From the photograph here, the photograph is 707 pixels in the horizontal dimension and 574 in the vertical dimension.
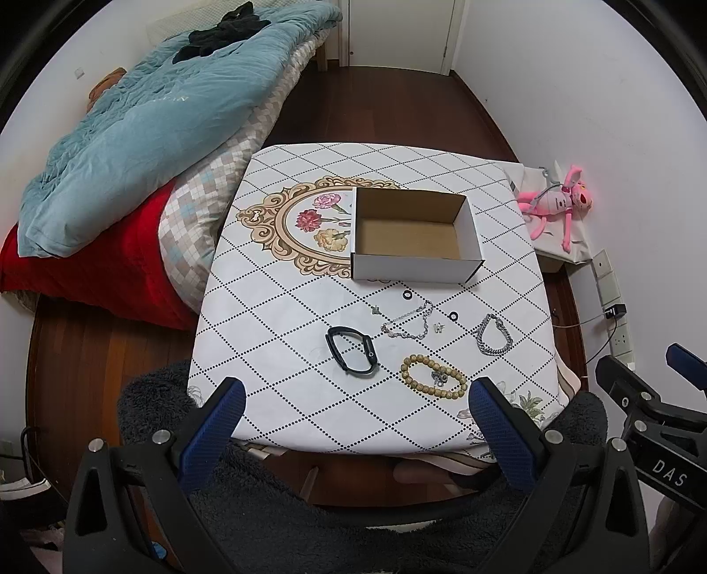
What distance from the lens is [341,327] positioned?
14.08 inches

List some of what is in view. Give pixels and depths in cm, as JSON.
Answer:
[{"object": "cardboard box", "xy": [416, 240], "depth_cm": 41.6}]

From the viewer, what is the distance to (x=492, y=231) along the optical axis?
0.432m

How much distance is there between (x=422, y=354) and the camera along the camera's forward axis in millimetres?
351

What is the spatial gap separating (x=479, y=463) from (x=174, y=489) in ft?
1.458

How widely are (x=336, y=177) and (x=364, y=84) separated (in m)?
1.634

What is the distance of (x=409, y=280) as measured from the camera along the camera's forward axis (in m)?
0.388

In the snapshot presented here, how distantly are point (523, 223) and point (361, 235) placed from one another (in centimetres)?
32.6

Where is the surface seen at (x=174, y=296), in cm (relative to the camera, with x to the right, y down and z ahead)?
(-37.5, -0.6, 47.2)

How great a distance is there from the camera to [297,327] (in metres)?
0.361

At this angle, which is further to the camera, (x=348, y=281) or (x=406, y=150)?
(x=406, y=150)

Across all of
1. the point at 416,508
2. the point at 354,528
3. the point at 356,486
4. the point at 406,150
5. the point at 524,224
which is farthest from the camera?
the point at 356,486

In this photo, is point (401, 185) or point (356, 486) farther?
point (356, 486)

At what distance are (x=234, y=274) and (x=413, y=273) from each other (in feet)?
0.881

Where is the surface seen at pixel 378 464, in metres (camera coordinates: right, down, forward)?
(0.063, 0.461, 0.658)

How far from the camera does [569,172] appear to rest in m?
0.661

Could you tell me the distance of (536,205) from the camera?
754mm

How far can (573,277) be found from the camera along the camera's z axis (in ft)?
2.535
